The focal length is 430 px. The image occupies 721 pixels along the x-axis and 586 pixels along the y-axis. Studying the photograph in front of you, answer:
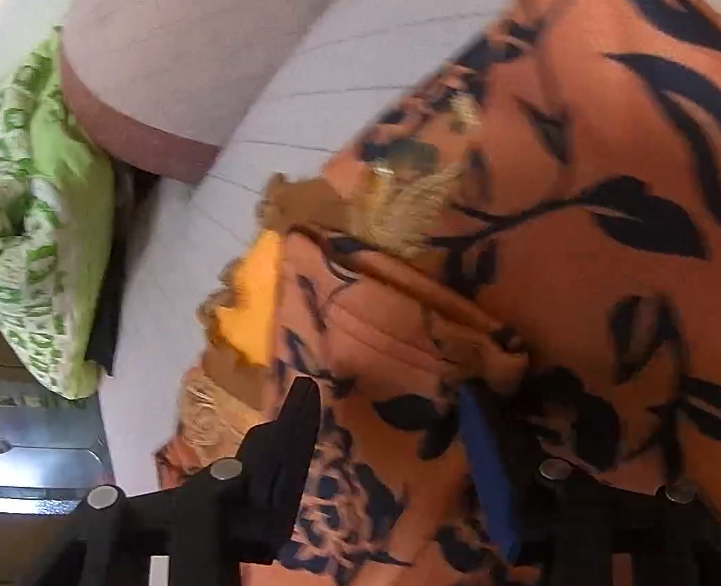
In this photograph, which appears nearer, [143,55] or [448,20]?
[448,20]

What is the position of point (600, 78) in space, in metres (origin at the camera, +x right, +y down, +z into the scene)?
(0.049, -0.044, 0.069)

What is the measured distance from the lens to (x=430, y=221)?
0.136 metres

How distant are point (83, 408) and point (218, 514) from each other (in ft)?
3.810

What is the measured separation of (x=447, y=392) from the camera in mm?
117

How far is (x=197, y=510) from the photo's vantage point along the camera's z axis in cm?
6.9

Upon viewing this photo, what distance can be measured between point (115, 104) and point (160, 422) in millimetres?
313

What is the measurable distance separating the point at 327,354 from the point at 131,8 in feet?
1.030

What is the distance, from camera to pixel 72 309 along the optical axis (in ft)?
1.334

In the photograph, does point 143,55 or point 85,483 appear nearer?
point 143,55

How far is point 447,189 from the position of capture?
13.2 cm

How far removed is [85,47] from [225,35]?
0.148m

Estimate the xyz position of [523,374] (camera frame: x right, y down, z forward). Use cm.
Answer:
(4.4, 2.2, 10.7)

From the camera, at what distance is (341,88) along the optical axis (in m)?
0.219

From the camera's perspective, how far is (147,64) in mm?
281

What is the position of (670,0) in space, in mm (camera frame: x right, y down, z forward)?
(60, -56, 51)

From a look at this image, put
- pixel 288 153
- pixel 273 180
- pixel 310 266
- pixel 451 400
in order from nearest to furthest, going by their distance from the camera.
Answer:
pixel 451 400, pixel 310 266, pixel 273 180, pixel 288 153

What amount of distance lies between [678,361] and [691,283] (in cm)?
1.8

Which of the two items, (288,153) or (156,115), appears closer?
(288,153)

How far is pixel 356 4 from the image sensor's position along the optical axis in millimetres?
221

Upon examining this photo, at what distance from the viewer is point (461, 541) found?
115mm

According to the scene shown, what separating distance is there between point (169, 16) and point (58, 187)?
0.185 m

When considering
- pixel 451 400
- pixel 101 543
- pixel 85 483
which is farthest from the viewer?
pixel 85 483
